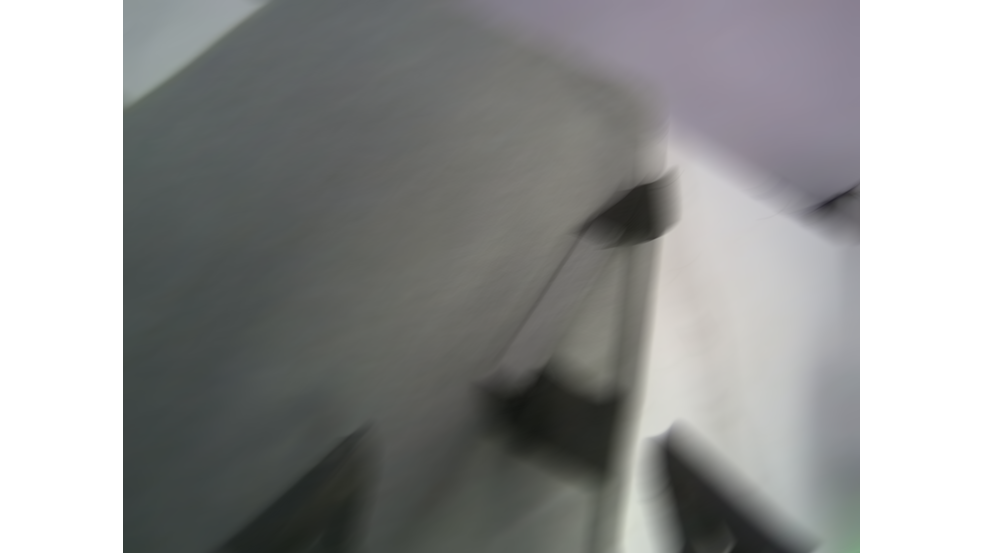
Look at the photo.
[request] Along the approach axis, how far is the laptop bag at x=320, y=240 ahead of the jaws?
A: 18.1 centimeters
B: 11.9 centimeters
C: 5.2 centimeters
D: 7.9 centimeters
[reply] D
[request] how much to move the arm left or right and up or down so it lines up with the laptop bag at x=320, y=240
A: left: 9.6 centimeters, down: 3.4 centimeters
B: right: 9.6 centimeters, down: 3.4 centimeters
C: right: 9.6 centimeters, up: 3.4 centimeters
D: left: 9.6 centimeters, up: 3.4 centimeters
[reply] D
